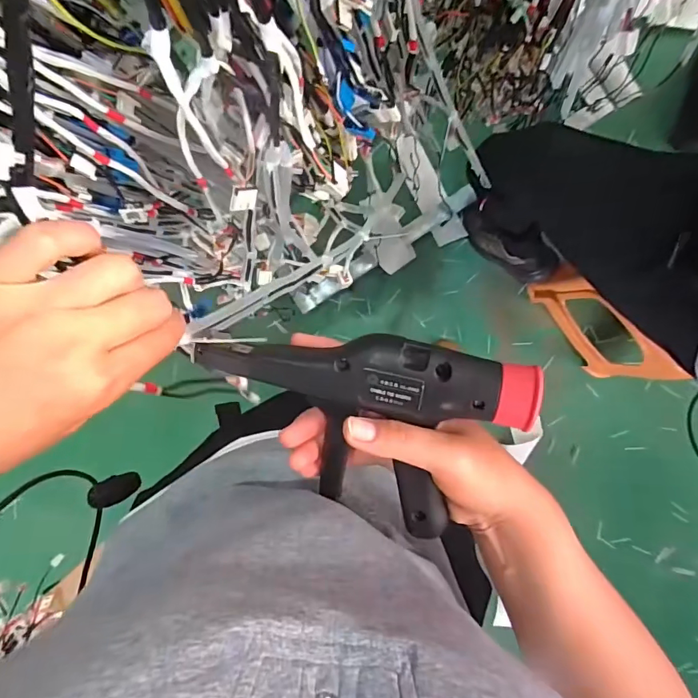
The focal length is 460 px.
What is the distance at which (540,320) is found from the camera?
1.295m

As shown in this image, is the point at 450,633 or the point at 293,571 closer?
the point at 450,633

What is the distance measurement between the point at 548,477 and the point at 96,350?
138.3cm

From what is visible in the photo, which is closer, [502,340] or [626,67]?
[626,67]

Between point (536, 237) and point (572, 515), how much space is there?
2.701 feet

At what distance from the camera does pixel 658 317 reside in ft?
2.538

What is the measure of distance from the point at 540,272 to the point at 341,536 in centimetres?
105.9

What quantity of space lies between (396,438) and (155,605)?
133 mm

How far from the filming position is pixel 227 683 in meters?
0.163

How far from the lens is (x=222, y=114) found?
0.390 metres

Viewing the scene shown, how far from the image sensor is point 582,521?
1.332 meters

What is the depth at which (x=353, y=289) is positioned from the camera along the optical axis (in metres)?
1.317

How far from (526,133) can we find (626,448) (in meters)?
0.952

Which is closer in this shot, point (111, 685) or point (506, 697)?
point (111, 685)

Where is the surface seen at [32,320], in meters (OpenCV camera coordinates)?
(-0.129, -0.012, 0.186)

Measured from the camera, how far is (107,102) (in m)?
0.429

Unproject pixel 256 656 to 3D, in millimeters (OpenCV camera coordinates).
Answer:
(-35, 116, 173)

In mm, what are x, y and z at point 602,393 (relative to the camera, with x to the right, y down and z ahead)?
(763, 133, 1375)

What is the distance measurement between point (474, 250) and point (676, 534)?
3.324 feet

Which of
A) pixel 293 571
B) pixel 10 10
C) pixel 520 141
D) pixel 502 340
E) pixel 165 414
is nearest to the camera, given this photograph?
pixel 10 10

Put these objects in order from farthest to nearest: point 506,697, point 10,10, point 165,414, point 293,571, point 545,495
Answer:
point 165,414
point 545,495
point 293,571
point 506,697
point 10,10

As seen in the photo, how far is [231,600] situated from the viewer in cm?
19.0

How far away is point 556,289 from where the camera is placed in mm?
1137
